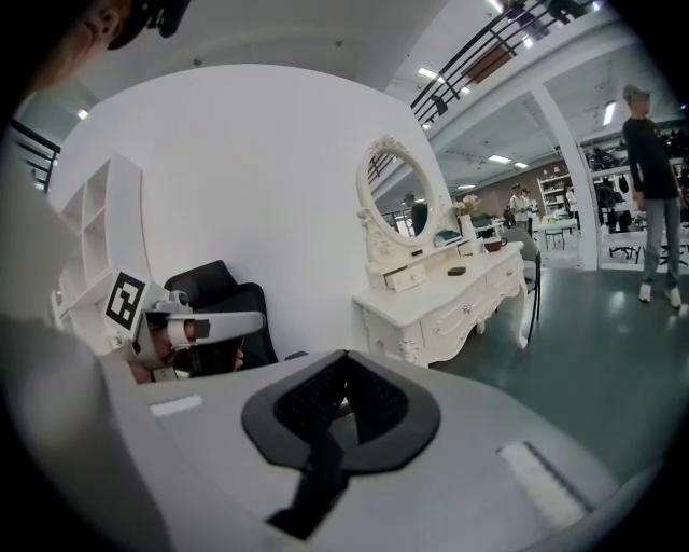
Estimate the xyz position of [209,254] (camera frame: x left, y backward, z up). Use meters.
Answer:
(0.674, -0.652, 0.084)

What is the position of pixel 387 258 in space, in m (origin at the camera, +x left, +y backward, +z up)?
(-0.217, -0.866, 0.076)

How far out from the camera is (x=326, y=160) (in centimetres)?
79.8

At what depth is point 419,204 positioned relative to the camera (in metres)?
1.004

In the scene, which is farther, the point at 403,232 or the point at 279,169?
the point at 403,232

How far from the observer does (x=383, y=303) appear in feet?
1.987

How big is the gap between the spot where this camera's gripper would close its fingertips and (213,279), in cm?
71.7

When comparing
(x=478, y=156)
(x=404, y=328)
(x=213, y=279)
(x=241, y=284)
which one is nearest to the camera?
(x=404, y=328)

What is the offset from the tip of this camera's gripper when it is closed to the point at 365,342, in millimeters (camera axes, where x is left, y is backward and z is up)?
(-112, -778, -350)

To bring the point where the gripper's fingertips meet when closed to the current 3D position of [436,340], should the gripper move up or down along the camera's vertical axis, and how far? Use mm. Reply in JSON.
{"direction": "down", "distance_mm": 175}

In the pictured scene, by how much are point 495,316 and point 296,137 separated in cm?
213.8

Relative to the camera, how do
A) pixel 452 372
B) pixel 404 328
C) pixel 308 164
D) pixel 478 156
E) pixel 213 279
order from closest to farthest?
pixel 404 328, pixel 213 279, pixel 308 164, pixel 452 372, pixel 478 156

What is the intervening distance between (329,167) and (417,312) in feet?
2.746

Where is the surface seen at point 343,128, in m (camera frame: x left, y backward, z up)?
(0.021, -0.818, 0.893)

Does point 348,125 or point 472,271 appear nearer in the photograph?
point 472,271

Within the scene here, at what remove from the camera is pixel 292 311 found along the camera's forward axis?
0.772 meters

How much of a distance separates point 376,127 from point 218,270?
125.8cm

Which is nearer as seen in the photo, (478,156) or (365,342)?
(365,342)

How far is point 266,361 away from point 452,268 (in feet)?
2.961

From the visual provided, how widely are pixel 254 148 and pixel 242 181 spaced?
21.5cm

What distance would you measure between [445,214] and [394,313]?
0.880 metres

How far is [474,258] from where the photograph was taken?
2.442 feet

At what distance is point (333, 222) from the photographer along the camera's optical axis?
2.695ft

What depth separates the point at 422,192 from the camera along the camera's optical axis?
1000 millimetres

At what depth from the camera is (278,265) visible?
2.463 feet

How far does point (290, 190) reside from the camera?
75.3 cm

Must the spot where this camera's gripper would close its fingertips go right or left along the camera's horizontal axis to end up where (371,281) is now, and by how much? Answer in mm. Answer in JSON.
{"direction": "right", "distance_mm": 140}
